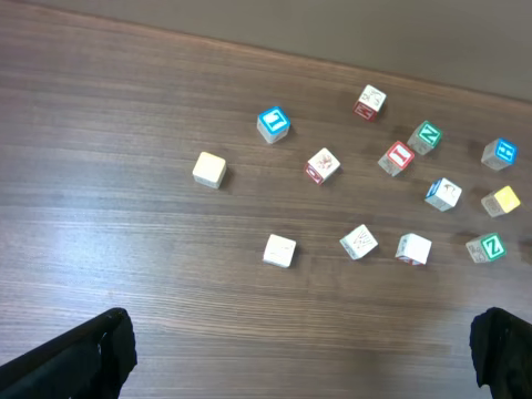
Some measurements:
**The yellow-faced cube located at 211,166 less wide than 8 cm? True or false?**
True

